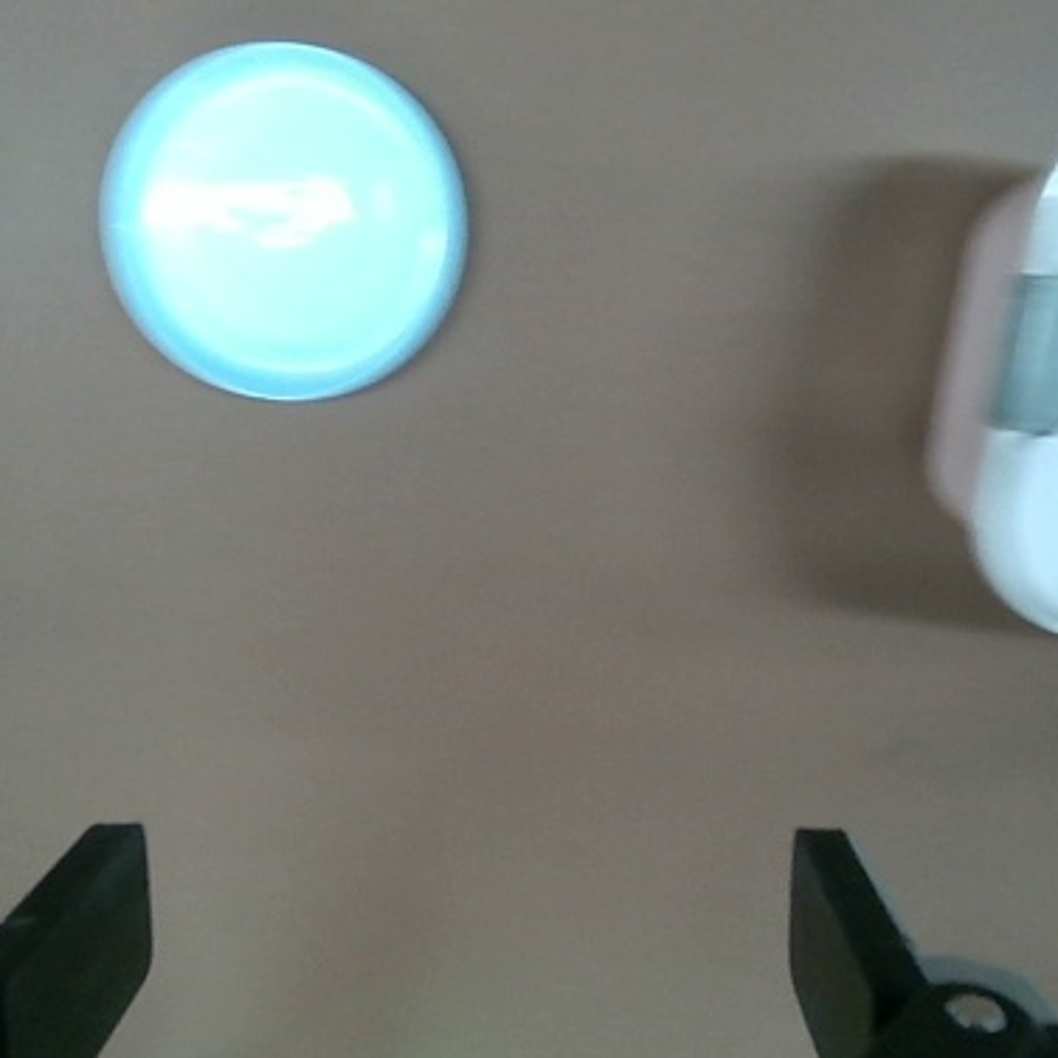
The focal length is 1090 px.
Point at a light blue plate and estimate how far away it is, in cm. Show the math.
Location: (282, 212)
Edge pixels: (102, 220), (465, 220)
Span in pixels = 465 - 102 = 363 px
True span ≈ 19.3 cm
Depth = focal length · true span / span in pixels = 1090 · 19.3 / 363 = 58.0 cm
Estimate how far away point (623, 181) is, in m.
0.588
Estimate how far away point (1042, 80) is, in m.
0.578
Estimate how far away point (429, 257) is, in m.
0.584
